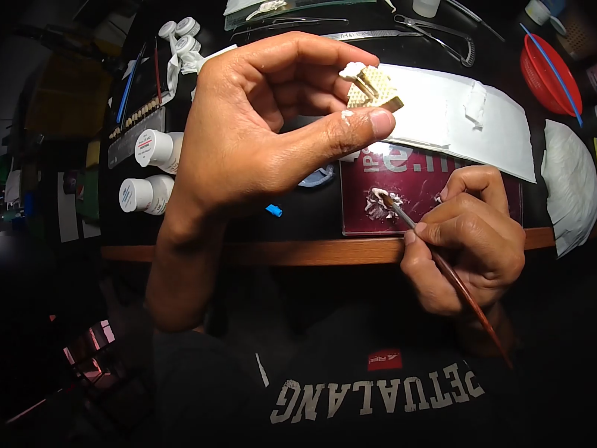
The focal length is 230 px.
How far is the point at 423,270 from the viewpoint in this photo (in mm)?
134

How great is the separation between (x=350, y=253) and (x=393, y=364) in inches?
7.16

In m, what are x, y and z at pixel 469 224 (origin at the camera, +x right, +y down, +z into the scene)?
(0.098, -0.001, 0.104)

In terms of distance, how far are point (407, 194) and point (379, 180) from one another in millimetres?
27

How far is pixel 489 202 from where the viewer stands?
0.12m

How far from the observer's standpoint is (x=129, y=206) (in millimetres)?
192

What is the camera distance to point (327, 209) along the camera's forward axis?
20.7cm

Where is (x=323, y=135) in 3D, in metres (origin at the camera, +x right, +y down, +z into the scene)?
(0.010, -0.037, 0.091)

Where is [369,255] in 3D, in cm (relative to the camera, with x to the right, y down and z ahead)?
(6.4, 2.8, 20.0)

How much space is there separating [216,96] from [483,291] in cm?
19.0

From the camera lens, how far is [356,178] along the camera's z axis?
0.642ft

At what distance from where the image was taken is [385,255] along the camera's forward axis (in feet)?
0.65

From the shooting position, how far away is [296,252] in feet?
0.71

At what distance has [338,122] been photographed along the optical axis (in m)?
0.09

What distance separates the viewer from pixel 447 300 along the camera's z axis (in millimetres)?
126
